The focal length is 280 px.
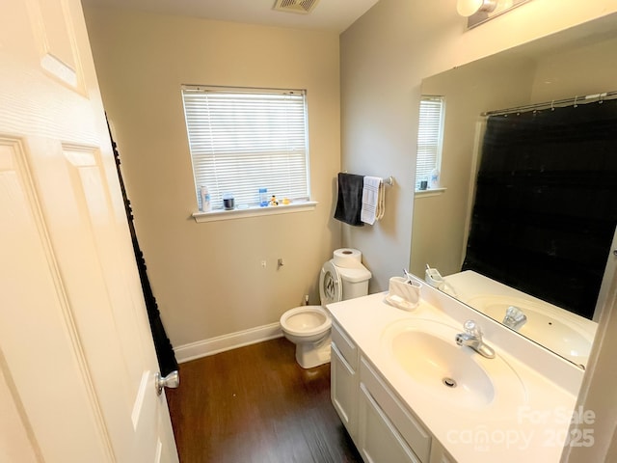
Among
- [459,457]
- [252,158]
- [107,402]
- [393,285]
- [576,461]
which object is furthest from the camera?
[252,158]

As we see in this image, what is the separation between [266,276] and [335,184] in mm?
982

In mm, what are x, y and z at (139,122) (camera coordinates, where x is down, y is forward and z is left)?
(-696, 1791, 1086)

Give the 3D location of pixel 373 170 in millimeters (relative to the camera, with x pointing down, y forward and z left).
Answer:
(-425, 1937, -452)

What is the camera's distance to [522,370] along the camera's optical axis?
1049 millimetres

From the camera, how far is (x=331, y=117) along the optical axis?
2.24m

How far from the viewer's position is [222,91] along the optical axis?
6.44 ft

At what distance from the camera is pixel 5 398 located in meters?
0.29

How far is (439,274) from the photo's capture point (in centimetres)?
150

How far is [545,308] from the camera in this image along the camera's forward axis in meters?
1.07

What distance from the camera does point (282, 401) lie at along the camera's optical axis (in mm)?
1883

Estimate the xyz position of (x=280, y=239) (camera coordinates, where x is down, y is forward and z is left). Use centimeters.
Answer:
(7, 234, 24)

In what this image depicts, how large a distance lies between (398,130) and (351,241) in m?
1.02

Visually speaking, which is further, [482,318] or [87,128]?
[482,318]

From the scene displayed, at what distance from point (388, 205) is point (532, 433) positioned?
1275 mm

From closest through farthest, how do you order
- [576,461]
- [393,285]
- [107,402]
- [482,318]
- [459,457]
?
[576,461]
[107,402]
[459,457]
[482,318]
[393,285]

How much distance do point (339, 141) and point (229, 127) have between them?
2.88ft

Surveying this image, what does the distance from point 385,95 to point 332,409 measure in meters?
2.03

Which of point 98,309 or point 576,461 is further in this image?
point 98,309

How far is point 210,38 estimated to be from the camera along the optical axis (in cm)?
182

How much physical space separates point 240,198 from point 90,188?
1655 mm

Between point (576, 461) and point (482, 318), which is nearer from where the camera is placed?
point (576, 461)

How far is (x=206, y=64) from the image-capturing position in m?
1.86
